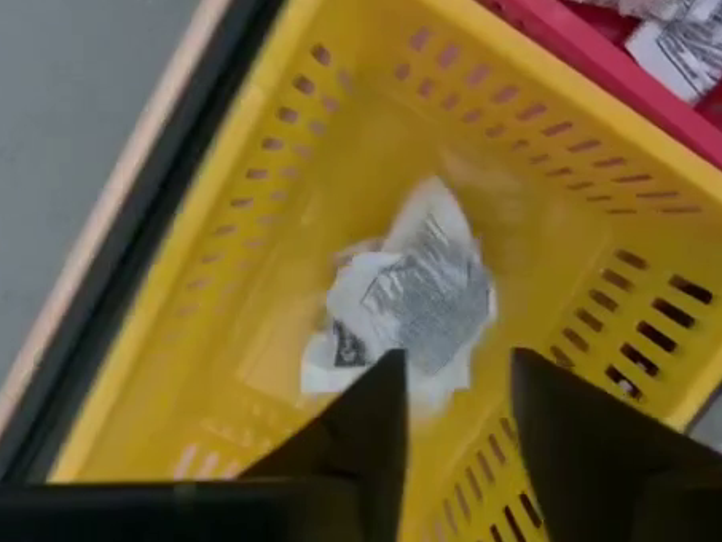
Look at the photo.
* **the yellow bin located at (212, 257) vs the spot at pixel (270, 431) closest:** The yellow bin located at (212, 257)
* **camera depth of the spot at pixel (166, 415):** 15.6 cm
* **front-most of the spot at pixel (325, 150), the spot at pixel (470, 35):** The spot at pixel (470, 35)
* **closer: the spot at pixel (134, 467) or the spot at pixel (305, 83):** The spot at pixel (305, 83)
* **the spot at pixel (281, 201) depth (from camera):** 14.1 cm
